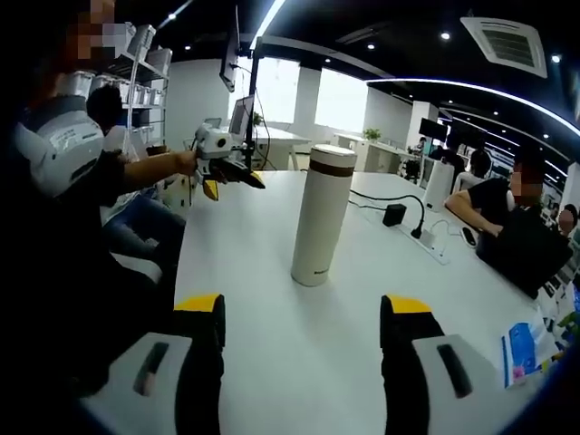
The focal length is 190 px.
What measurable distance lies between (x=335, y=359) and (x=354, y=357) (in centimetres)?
2.7

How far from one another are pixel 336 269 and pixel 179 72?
5087 millimetres

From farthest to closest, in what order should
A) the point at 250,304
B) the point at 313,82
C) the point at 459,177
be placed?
the point at 313,82 > the point at 459,177 > the point at 250,304

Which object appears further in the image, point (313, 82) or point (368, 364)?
point (313, 82)

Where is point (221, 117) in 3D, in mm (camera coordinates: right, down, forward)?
(-1846, -2159, 3784)

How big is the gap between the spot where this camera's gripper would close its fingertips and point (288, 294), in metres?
0.18

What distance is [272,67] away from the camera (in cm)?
370.6

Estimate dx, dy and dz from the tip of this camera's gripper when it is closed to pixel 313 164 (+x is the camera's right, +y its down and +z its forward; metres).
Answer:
(0.003, -0.112, 0.104)

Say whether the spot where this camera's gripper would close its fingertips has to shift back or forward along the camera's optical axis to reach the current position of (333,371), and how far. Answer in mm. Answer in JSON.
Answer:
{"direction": "forward", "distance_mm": 48}

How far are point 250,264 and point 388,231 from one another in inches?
15.02

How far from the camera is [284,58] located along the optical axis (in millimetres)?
3679

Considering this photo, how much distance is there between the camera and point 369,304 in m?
0.28

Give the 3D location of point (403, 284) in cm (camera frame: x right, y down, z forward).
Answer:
(20.5, 14.8, 32.3)

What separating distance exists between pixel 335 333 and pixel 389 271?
0.19 m

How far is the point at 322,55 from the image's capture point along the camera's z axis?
12.721 feet

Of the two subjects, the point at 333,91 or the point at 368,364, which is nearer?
the point at 368,364

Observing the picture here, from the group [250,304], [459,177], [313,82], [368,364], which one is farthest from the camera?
[313,82]

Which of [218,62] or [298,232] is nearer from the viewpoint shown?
[298,232]

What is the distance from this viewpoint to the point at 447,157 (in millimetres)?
1635

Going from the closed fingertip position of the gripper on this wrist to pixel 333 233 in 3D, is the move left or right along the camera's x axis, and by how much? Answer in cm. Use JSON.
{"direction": "right", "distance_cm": 3.4}

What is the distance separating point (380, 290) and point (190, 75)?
198.38 inches

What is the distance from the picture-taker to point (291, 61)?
3781 mm

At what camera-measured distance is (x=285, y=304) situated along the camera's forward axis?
0.27 meters

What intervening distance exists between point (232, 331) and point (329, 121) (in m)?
5.44

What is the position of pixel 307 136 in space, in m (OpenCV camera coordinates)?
(0.174, -1.986, 4.866)

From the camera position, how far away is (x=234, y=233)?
414mm

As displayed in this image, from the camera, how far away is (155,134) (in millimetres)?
2376
